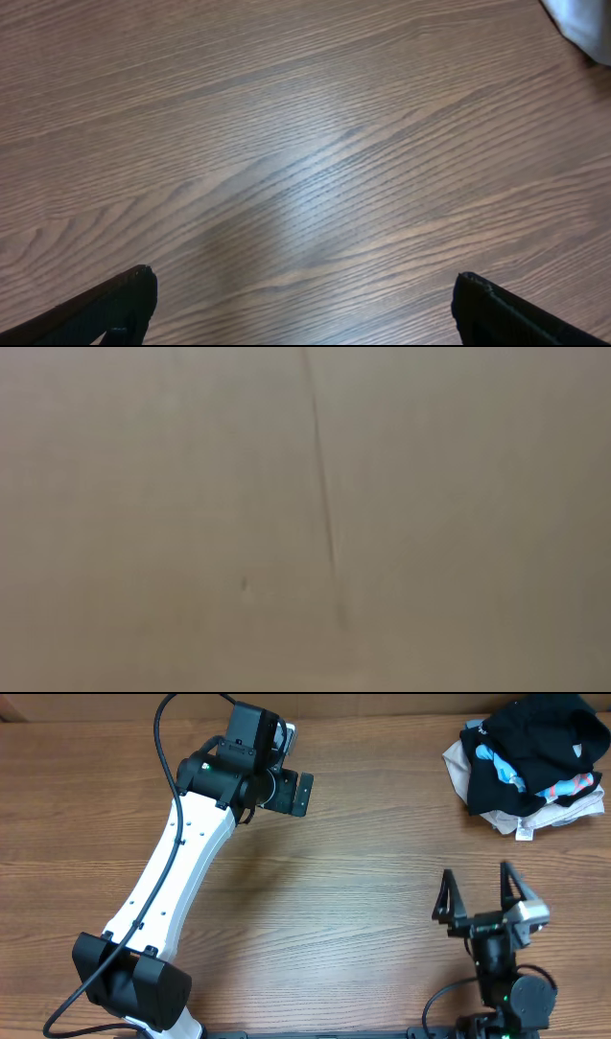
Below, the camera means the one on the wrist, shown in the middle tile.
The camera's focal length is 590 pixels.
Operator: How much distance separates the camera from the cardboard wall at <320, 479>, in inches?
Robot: 23.4 in.
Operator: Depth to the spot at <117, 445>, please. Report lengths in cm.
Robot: 63.4 cm.
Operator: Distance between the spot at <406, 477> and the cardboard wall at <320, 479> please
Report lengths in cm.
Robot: 8.6 cm.
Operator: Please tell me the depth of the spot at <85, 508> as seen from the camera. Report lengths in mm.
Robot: 656 mm.
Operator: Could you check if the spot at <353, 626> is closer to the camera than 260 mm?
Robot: No.
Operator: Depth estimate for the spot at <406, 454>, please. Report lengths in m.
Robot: 0.571 m.
